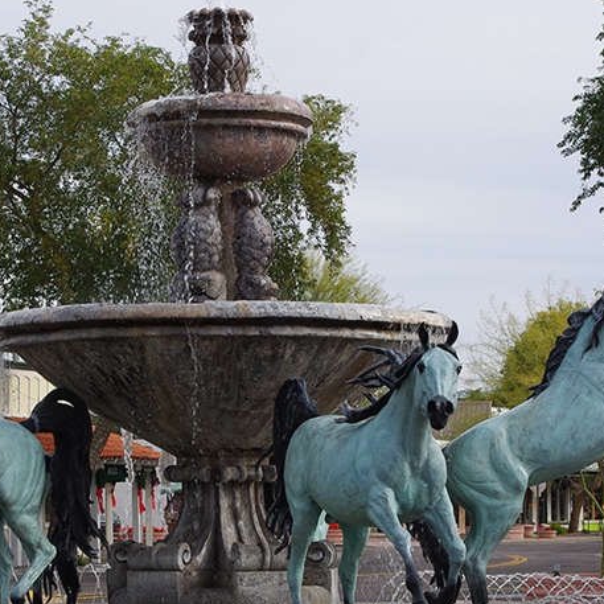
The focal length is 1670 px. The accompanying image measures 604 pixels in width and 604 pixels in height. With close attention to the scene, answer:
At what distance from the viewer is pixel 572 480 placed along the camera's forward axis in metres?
79.2

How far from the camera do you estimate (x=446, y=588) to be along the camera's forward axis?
11.0m

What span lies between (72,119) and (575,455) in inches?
1286

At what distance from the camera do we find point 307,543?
10790 millimetres

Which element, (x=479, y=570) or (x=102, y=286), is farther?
(x=102, y=286)

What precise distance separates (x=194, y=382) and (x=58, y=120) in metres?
32.0

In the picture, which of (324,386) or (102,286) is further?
(102,286)

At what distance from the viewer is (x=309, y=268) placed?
53534mm

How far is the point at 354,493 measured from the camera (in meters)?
10.3

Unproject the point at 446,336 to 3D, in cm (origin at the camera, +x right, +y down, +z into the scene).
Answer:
(100, 24, 1166)

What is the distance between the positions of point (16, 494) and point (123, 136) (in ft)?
103

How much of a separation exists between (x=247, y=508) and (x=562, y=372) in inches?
106

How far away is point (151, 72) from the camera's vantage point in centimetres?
4384

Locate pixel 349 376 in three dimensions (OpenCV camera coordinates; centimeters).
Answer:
(36, 55, 1246)

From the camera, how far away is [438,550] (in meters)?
12.2

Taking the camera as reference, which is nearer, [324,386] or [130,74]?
[324,386]

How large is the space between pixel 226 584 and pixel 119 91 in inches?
1245

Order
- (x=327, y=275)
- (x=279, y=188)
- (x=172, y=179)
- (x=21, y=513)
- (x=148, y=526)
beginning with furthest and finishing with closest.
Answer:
(x=327, y=275), (x=279, y=188), (x=148, y=526), (x=172, y=179), (x=21, y=513)

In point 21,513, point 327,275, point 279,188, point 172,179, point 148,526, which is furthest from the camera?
point 327,275

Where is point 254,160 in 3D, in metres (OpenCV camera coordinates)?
(-0.39, -1.15, 13.60)

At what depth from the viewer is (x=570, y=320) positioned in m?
12.4

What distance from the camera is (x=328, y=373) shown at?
12.2 m

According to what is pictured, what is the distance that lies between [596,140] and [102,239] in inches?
518
